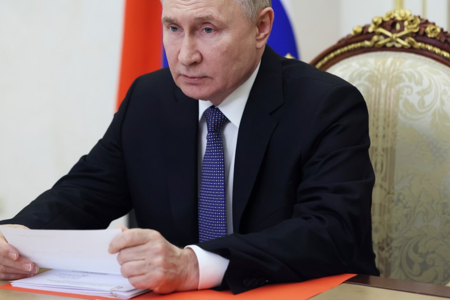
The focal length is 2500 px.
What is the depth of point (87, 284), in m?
3.90
